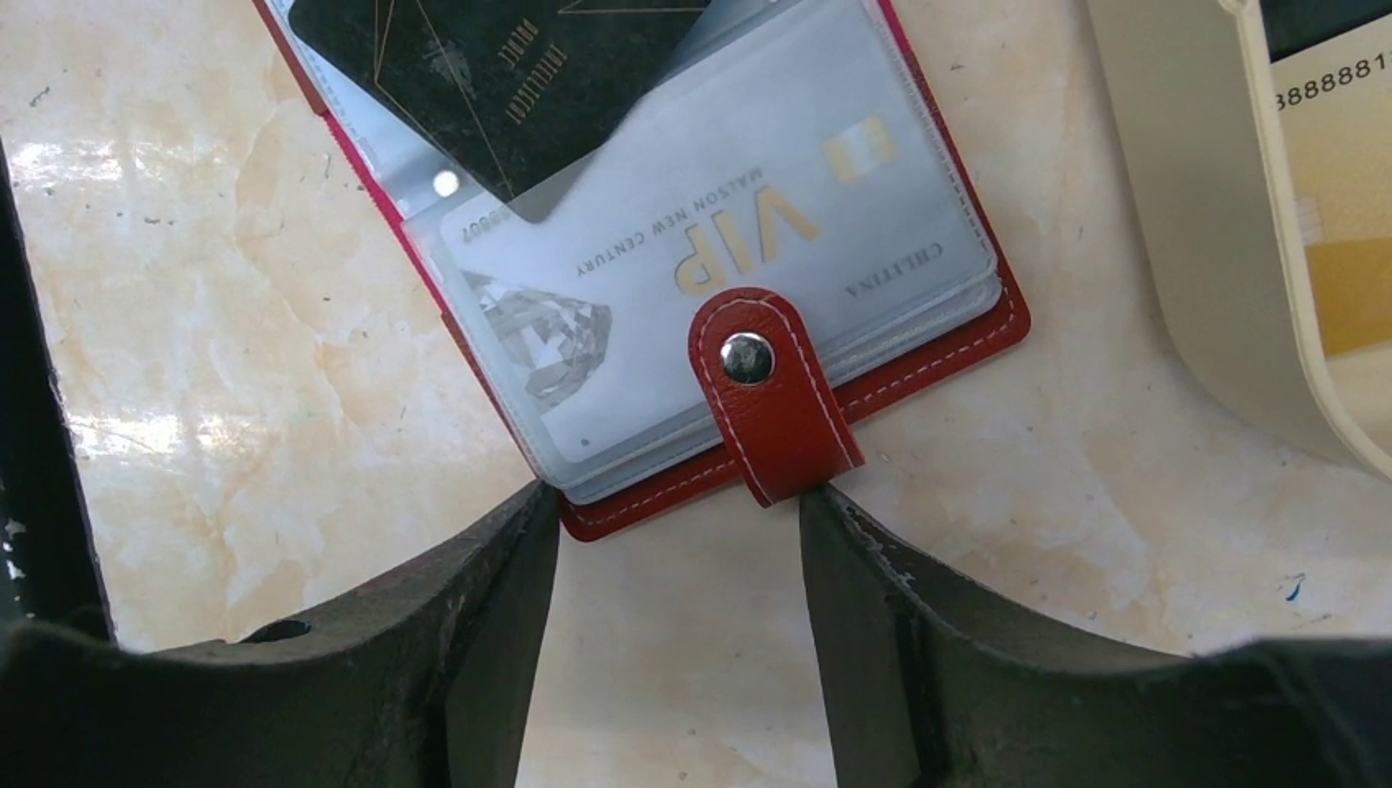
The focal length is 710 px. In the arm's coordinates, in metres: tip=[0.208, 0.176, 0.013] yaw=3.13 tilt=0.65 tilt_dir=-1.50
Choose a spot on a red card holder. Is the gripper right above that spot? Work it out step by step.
Red card holder: pixel (998, 329)
Spot straight below the gripper: (677, 496)
Offset right in the picture ≈ 0.062 m
Offset up in the picture ≈ 0.037 m
Picture right, in the arm's axes = (cos(yaw), sin(yaw)) = (cos(3.13), sin(3.13)) = (-1.000, 0.012)
Picture up, in the arm's axes = (-sin(yaw), cos(yaw)) = (-0.012, -1.000)
Move = offset right * picture right + offset up * picture up = 0.062 * (-1.000, 0.012) + 0.037 * (-0.012, -1.000) = (-0.062, -0.036) m
Goal = tip + move = (0.208, 0.176) + (-0.062, -0.036) = (0.146, 0.140) m
Distance to move = sqrt((-0.062)^2 + (-0.036)^2) = 0.072 m
Lined up (within 0.02 m)? 0.072 >= 0.02, so no
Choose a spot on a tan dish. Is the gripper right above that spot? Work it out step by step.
Tan dish: pixel (1185, 61)
Spot straight below the gripper: (677, 496)
Offset right in the picture ≈ 0.073 m
Offset up in the picture ≈ 0.078 m
Picture right, in the arm's axes = (cos(yaw), sin(yaw)) = (cos(3.13), sin(3.13)) = (-1.000, 0.012)
Picture up, in the arm's axes = (-sin(yaw), cos(yaw)) = (-0.012, -1.000)
Move = offset right * picture right + offset up * picture up = 0.073 * (-1.000, 0.012) + 0.078 * (-0.012, -1.000) = (-0.074, -0.077) m
Goal = tip + move = (0.208, 0.176) + (-0.074, -0.077) = (0.134, 0.099) m
Distance to move = sqrt((-0.074)^2 + (-0.077)^2) = 0.107 m
Lined up (within 0.02 m)? 0.107 >= 0.02, so no
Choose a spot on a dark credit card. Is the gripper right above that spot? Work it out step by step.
Dark credit card: pixel (514, 77)
Spot straight below the gripper: (677, 496)
Offset right in the picture ≈ -0.028 m
Offset up in the picture ≈ 0.080 m
Picture right, in the arm's axes = (cos(yaw), sin(yaw)) = (cos(3.13), sin(3.13)) = (-1.000, 0.012)
Picture up, in the arm's axes = (-sin(yaw), cos(yaw)) = (-0.012, -1.000)
Move = offset right * picture right + offset up * picture up = -0.028 * (-1.000, 0.012) + 0.080 * (-0.012, -1.000) = (0.027, -0.080) m
Goal = tip + move = (0.208, 0.176) + (0.027, -0.080) = (0.235, 0.096) m
Distance to move = sqrt(0.027^2 + (-0.080)^2) = 0.084 m
Lined up (within 0.02 m)? 0.084 >= 0.02, so no
